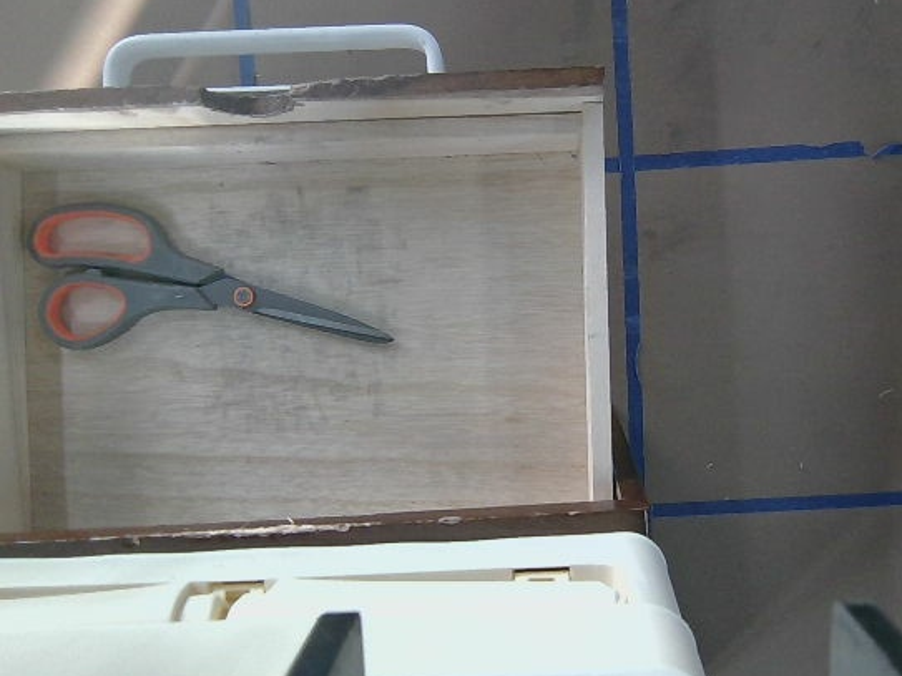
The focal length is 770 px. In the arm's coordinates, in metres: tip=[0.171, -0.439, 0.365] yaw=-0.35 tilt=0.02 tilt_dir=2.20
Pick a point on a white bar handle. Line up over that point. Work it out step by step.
White bar handle: pixel (130, 50)
Going straight down, the gripper lands at: (571, 413)
Error right in the picture: about -0.205 m
Error up in the picture: about 0.183 m
Picture right, in the arm's axes = (cos(yaw), sin(yaw)) = (cos(-0.35), sin(-0.35)) = (0.939, -0.343)
Picture up, in the arm's axes = (-sin(yaw), cos(yaw)) = (0.343, 0.939)
Move = error right * picture right + error up * picture up = -0.205 * (0.939, -0.343) + 0.183 * (0.343, 0.939) = (-0.130, 0.242) m
Goal = tip + move = (0.171, -0.439) + (-0.130, 0.242) = (0.041, -0.197) m
Distance to move = sqrt((-0.130)^2 + 0.242^2) = 0.275 m
Already lined up (within 0.02 m)? 0.275 >= 0.02, so no
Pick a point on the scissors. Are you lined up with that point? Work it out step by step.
Scissors: pixel (130, 274)
Going straight down, the gripper lands at: (571, 413)
Error right in the picture: about -0.226 m
Error up in the picture: about 0.077 m
Picture right, in the arm's axes = (cos(yaw), sin(yaw)) = (cos(-0.35), sin(-0.35)) = (0.939, -0.343)
Picture up, in the arm's axes = (-sin(yaw), cos(yaw)) = (0.343, 0.939)
Move = error right * picture right + error up * picture up = -0.226 * (0.939, -0.343) + 0.077 * (0.343, 0.939) = (-0.186, 0.150) m
Goal = tip + move = (0.171, -0.439) + (-0.186, 0.150) = (-0.015, -0.289) m
Distance to move = sqrt((-0.186)^2 + 0.150^2) = 0.239 m
Lined up (within 0.02 m)? 0.239 >= 0.02, so no
